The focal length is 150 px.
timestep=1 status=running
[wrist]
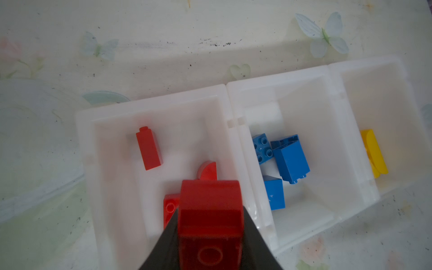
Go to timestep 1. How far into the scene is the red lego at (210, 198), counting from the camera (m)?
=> 0.074
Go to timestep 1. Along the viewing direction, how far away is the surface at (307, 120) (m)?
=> 0.186
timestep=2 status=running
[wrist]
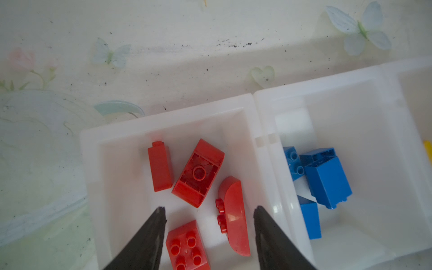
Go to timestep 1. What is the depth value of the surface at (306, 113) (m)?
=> 0.185
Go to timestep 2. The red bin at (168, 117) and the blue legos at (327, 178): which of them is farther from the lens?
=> blue legos
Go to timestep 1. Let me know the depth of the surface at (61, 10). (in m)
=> 0.192
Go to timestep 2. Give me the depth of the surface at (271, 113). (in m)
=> 0.115
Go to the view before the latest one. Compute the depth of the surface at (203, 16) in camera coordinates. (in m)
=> 0.231
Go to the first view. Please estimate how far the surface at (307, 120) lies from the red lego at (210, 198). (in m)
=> 0.168
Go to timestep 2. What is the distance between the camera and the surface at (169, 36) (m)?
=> 0.197
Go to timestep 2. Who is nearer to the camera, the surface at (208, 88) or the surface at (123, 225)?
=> surface at (123, 225)
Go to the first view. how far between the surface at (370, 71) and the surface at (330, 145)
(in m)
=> 0.118
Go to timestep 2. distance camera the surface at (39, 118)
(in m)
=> 0.164
